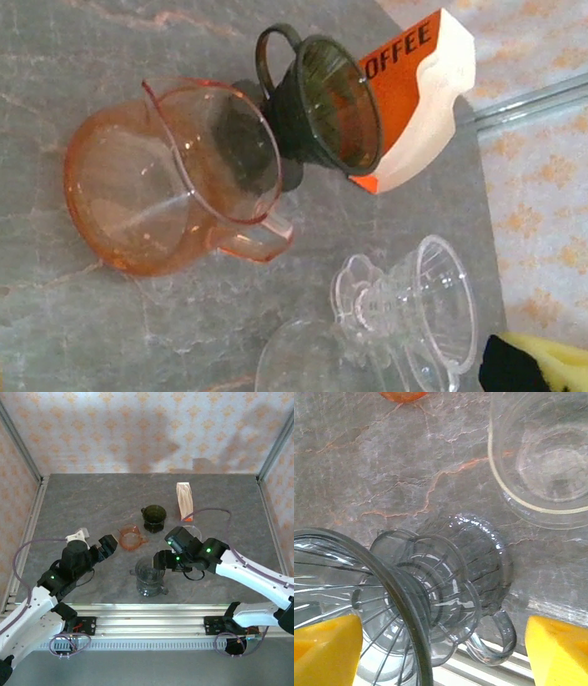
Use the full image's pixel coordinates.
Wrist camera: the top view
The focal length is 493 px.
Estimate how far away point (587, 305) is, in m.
0.70
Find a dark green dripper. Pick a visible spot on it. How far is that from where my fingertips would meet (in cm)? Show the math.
Where the fingertips would meet: pixel (237, 360), depth ≈ 9.4 cm
Dark green dripper: pixel (325, 101), depth ≈ 38.7 cm
Ahead = object depth - fingertip depth = 38.7 - 9.4 = 29.3 cm
Right of the fingertips ≈ 7.3 cm
Down from the fingertips ≈ -9.5 cm
Straight-line distance = √(ahead² + right² + down²) = √(29.3² + 7.3² + (-9.5)²) = 31.7 cm
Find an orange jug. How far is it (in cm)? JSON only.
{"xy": [149, 188], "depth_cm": 26.8}
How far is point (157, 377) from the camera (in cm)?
27.9
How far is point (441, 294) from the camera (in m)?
0.42
